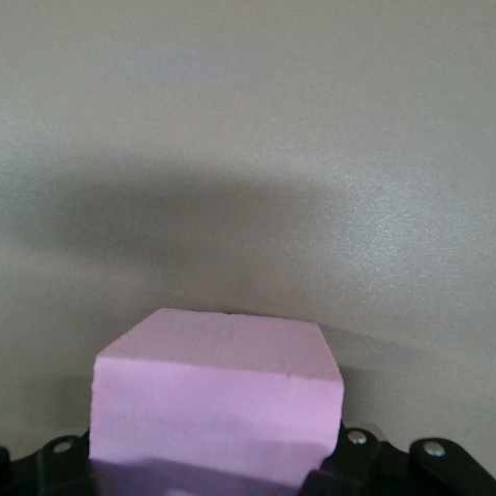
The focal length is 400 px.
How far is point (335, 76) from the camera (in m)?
0.148
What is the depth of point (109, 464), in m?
0.104
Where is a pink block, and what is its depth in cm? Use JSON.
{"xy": [214, 403], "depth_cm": 10.3}
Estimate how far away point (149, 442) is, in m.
0.103
